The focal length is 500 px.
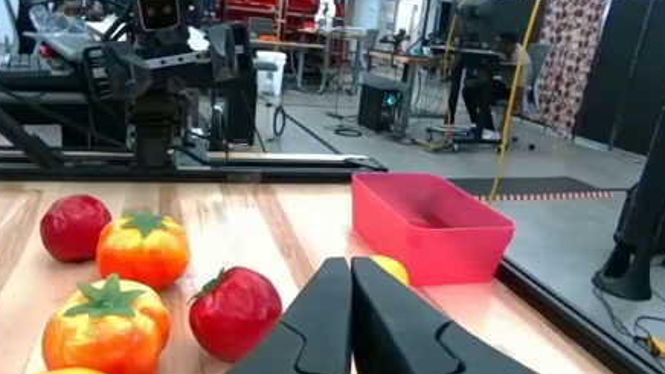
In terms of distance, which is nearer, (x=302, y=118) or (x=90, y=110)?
(x=90, y=110)

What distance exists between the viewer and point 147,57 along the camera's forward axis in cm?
54.6

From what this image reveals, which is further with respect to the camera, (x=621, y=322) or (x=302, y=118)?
(x=302, y=118)

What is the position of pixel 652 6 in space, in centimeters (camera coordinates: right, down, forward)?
(305.8, -172.5, 495.1)

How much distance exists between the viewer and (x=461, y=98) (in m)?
5.081

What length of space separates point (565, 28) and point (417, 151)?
242.8cm

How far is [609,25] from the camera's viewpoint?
17.277ft

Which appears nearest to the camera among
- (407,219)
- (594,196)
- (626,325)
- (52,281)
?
(52,281)

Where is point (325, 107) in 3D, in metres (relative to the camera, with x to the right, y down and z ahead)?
(-0.086, -0.890, 5.642)

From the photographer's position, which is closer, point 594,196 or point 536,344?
point 536,344

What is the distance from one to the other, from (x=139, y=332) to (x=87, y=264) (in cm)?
20.6

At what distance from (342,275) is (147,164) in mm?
687

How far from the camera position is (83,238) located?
18.08 inches

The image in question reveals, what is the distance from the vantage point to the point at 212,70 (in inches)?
21.97

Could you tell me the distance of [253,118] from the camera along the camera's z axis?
4.164m

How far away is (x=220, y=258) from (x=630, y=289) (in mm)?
2588

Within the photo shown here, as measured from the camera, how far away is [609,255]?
2.926 m

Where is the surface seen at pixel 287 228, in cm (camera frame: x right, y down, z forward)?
(-5.7, 5.2, 61.8)

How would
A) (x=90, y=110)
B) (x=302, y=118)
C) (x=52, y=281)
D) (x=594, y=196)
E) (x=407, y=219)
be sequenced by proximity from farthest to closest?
1. (x=302, y=118)
2. (x=594, y=196)
3. (x=90, y=110)
4. (x=407, y=219)
5. (x=52, y=281)

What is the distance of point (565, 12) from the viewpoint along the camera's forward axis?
221.47 inches

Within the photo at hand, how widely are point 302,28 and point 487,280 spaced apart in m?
5.104

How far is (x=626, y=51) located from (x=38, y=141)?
18.875 ft

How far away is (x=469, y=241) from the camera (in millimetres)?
508
